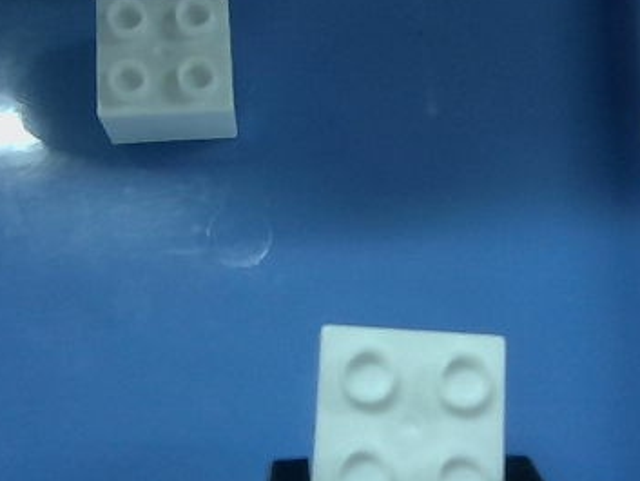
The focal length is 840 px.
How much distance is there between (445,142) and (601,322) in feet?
0.199

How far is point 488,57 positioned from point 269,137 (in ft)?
0.210

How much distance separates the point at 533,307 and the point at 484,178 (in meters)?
0.035

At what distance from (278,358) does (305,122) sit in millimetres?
61

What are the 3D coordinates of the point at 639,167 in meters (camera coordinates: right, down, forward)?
(0.085, -0.019, 0.222)

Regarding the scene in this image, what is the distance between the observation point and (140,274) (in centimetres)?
20.8

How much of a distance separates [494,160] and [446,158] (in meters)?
0.013

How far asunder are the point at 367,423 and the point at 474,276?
0.080m

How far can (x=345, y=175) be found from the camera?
217 millimetres

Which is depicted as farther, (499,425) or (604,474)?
(604,474)

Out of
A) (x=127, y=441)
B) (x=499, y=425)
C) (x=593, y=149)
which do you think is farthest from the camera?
(x=593, y=149)

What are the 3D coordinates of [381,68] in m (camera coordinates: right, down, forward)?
(0.017, -0.046, 0.224)

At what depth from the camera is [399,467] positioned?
0.461 feet

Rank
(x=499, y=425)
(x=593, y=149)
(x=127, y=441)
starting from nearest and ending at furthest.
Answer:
(x=499, y=425)
(x=127, y=441)
(x=593, y=149)

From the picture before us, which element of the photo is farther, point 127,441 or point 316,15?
point 316,15

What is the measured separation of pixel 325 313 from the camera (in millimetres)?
209

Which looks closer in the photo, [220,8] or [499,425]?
[499,425]

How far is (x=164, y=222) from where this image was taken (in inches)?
8.32

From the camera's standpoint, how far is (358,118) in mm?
221

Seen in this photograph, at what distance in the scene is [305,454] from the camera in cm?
20.2

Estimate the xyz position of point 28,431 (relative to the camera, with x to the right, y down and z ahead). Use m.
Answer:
(-0.068, 0.044, 0.199)

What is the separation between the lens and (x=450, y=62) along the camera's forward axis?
22.6 centimetres

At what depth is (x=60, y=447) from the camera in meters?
0.199
